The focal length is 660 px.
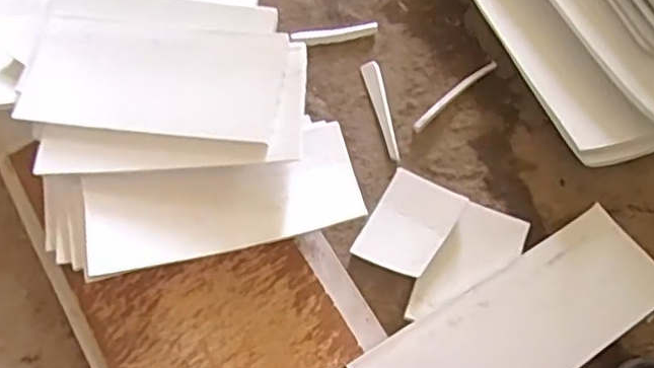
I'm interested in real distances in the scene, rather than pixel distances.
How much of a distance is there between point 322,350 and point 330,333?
1.9cm

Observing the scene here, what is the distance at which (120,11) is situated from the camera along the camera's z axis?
28.96 inches

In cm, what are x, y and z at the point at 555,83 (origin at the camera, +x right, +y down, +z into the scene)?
(27.1, -11.9, 75.6)

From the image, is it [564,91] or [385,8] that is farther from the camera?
[385,8]

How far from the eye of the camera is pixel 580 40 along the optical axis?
2.487ft

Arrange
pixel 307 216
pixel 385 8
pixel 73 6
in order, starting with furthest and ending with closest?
pixel 385 8 → pixel 73 6 → pixel 307 216

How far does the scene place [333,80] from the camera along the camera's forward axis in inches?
32.77

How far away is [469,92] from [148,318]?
458 millimetres

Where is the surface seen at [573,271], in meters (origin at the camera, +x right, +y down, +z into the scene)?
(0.268, 0.095, 0.701)

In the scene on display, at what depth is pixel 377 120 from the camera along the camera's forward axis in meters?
0.805

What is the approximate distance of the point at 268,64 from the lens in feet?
2.262

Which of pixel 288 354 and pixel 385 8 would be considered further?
pixel 385 8

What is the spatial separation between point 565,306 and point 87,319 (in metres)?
0.501

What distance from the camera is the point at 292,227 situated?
0.674m

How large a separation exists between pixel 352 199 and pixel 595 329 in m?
0.291

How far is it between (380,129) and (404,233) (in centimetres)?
14.1

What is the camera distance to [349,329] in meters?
0.694

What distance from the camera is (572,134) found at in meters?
0.726

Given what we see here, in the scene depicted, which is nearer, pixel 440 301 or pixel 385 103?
pixel 440 301

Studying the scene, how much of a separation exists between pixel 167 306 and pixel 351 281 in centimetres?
19.5

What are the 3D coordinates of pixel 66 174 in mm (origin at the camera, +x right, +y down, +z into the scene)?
(-275, -11, 718)

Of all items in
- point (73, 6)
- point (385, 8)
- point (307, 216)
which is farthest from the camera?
point (385, 8)

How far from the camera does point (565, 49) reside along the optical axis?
0.764 metres
